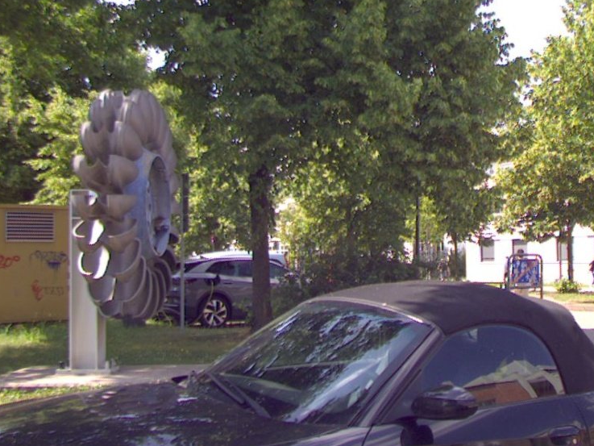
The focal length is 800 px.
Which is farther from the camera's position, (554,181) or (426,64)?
(554,181)

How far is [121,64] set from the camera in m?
29.8

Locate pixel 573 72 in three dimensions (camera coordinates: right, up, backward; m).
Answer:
(8.28, 4.33, -23.31)

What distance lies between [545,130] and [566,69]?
5.46 feet

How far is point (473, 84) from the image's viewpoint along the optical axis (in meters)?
11.2

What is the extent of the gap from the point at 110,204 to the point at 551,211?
981 inches

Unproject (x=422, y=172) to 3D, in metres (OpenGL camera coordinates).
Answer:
(1.63, 0.63, -10.14)

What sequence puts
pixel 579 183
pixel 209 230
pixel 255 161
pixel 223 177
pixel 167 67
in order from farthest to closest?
1. pixel 209 230
2. pixel 579 183
3. pixel 167 67
4. pixel 223 177
5. pixel 255 161

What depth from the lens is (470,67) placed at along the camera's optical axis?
1111 cm

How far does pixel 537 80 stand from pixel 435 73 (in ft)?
45.5

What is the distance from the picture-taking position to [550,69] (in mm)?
20830

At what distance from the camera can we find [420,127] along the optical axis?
1063 centimetres

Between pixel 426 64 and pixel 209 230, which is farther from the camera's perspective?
pixel 209 230

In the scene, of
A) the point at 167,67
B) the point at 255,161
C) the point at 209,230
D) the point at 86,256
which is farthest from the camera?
the point at 209,230

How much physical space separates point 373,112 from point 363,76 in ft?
1.88

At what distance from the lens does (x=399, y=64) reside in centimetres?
1121

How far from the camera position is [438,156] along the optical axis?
10.6 m

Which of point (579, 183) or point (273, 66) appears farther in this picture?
point (579, 183)

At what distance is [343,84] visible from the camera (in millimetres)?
11037

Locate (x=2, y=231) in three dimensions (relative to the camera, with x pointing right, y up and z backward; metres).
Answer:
(-6.29, -0.18, -17.88)

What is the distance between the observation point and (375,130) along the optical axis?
10.2 metres

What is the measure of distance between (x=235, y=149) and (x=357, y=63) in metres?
2.05

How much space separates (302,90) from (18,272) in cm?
935
